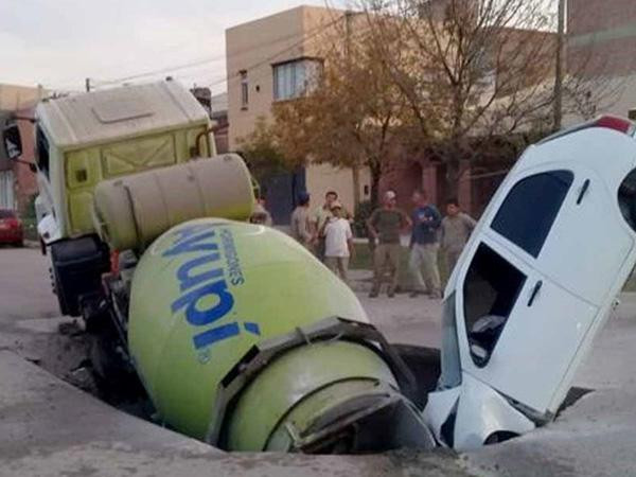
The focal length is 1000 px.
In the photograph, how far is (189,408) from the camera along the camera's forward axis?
25.2ft

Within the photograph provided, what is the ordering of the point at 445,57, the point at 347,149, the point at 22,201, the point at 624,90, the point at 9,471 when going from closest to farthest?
the point at 9,471, the point at 445,57, the point at 347,149, the point at 624,90, the point at 22,201

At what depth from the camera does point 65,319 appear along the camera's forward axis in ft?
48.4

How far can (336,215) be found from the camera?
16.2 metres

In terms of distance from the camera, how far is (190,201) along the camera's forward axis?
33.2 ft

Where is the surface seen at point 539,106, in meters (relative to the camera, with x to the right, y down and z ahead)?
(4.74, -2.83, 21.41)

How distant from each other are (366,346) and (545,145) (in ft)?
6.50

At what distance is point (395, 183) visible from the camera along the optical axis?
37.1 m

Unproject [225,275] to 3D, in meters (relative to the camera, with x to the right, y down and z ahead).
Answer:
(-0.72, 0.28, 7.80)

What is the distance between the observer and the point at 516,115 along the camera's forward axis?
2131cm

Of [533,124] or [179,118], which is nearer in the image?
[179,118]

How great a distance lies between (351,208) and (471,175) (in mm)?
6773

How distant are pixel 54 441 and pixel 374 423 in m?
2.32

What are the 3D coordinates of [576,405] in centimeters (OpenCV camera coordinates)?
(210, 136, 812)

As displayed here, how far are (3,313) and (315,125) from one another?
1391cm

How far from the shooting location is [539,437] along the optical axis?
22.1 ft

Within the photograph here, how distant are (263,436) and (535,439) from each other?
1.85m

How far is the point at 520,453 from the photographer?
21.0 ft

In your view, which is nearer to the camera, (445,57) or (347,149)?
(445,57)

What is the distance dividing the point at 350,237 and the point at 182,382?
8903mm

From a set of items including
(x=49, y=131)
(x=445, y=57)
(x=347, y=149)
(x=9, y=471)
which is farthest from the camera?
(x=347, y=149)

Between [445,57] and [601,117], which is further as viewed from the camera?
[445,57]

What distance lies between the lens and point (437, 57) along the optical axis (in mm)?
20703
